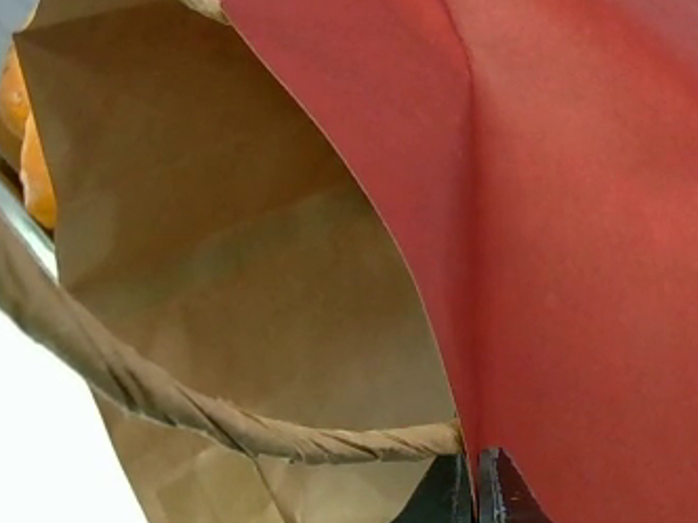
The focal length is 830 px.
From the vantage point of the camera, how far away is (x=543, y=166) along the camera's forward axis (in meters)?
0.186

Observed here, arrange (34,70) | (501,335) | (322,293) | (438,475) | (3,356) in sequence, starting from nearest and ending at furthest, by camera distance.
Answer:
(438,475)
(501,335)
(34,70)
(322,293)
(3,356)

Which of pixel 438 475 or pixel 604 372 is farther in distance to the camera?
pixel 604 372

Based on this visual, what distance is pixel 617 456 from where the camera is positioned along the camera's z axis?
0.157 meters

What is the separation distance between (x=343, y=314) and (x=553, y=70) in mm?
100

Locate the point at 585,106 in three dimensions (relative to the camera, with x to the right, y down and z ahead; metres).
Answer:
(0.058, -0.038, 0.199)

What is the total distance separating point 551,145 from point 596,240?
0.083ft

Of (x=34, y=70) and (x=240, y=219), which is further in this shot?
(x=240, y=219)

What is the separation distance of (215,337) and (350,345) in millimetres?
40

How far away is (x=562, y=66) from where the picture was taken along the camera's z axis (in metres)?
0.203

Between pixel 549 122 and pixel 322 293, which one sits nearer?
pixel 549 122

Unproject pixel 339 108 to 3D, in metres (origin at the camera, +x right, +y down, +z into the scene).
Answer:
(-0.001, -0.028, 0.158)

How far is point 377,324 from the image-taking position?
256 mm

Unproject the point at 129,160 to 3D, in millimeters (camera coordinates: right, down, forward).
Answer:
(-58, -27, 238)

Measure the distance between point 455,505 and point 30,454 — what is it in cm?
34.5

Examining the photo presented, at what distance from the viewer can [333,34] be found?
0.173m

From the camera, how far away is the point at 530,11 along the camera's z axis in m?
0.209

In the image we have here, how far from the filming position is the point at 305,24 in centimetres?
17.2

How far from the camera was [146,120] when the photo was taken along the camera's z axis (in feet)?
0.768

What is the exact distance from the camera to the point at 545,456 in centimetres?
15.5

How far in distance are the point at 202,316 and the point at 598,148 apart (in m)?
0.130

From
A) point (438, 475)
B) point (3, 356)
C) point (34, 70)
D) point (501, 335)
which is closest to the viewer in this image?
point (438, 475)

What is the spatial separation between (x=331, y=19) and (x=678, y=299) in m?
0.096
